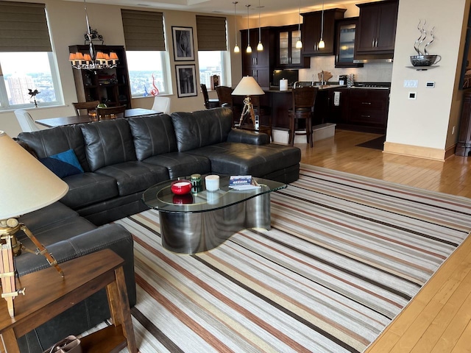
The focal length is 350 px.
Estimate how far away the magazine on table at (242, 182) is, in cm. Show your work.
Edges: (228, 185), (260, 185)
True size: about 27.6 cm
Size in pixels = 260 - 228 = 32 px
Distance from the camera = focal length * true size / size in pixels = 350 * 27.6 / 32 = 301.9 cm
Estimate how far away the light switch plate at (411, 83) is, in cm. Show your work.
Edges: (403, 83), (418, 83)
True size: about 21.7 cm
Size in pixels = 418 - 403 = 15 px
Distance from the camera = focal length * true size / size in pixels = 350 * 21.7 / 15 = 506.3 cm
